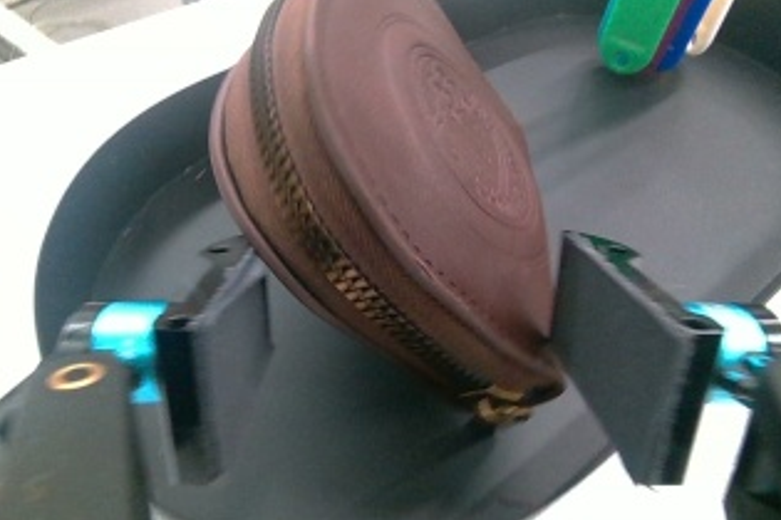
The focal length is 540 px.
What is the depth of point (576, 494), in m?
0.127
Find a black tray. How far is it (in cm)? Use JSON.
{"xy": [712, 162], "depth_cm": 19.9}
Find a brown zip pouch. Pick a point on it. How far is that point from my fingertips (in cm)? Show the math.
Where the fingertips would meet: pixel (410, 303), depth ≈ 11.4 cm
Brown zip pouch: pixel (370, 152), depth ≈ 8.0 cm
Forward = object depth − fingertip depth = 8.0 − 11.4 = -3.4 cm
Right of the fingertips ≈ -0.9 cm
Down from the fingertips ≈ -2.5 cm
Distance = √(forward² + right² + down²) = √((-3.4)² + (-0.9)² + (-2.5)²) = 4.3 cm
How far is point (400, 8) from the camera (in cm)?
10.3
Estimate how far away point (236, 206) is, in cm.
8.4
